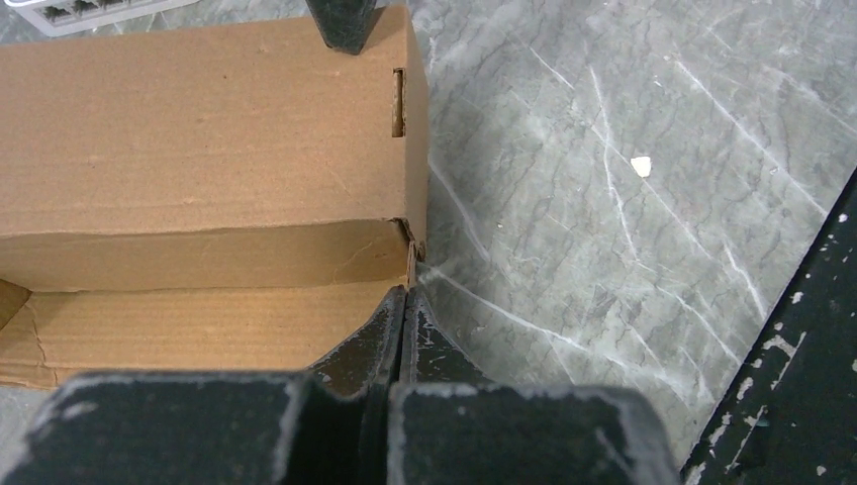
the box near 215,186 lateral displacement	Left by 7 centimeters
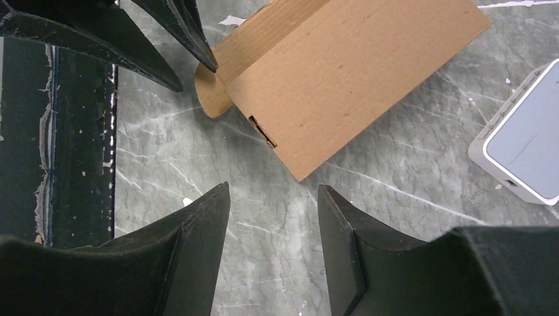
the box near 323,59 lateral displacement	Right by 3 centimeters
